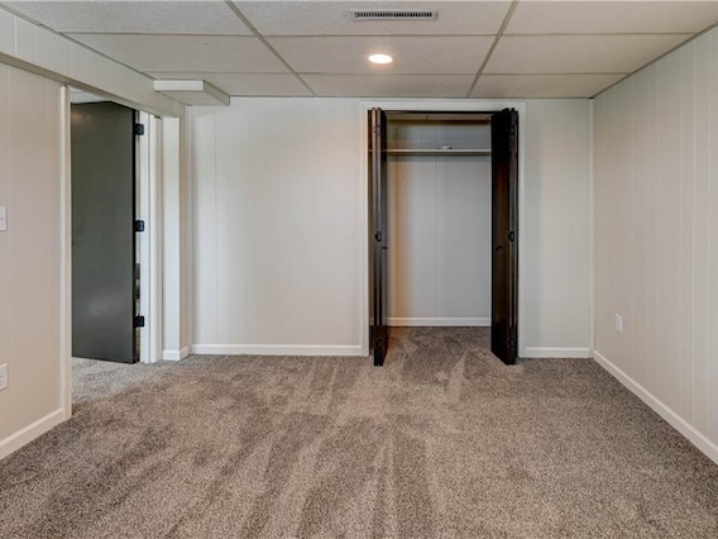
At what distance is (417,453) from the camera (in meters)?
2.29

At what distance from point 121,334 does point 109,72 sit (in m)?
2.00

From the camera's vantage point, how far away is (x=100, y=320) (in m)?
3.88

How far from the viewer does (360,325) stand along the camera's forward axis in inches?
159

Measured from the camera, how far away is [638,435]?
8.08ft

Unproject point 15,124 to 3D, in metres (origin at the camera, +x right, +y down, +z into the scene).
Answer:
(-1.70, -0.72, 2.35)

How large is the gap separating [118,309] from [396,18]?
10.0 feet

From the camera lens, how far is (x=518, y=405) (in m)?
2.89

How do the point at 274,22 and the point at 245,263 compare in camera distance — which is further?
the point at 245,263

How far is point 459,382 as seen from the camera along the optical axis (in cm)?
332

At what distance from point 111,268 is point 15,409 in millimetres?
1598

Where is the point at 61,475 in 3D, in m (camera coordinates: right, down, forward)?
(-1.34, 0.92, 2.13)

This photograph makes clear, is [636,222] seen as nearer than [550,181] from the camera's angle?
Yes

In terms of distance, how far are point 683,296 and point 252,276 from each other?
311 cm

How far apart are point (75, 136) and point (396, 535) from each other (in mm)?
3798

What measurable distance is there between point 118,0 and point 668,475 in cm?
326

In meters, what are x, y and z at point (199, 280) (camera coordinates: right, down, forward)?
(-1.39, 0.09, 4.08)

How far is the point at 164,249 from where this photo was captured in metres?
3.88

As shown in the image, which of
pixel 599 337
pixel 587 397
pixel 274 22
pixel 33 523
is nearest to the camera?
pixel 33 523

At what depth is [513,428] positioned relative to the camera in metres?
2.56

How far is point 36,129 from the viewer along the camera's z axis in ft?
8.10

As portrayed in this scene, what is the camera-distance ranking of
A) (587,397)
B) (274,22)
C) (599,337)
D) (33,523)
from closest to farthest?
(33,523) < (274,22) < (587,397) < (599,337)

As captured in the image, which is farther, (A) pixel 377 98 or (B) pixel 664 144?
(A) pixel 377 98
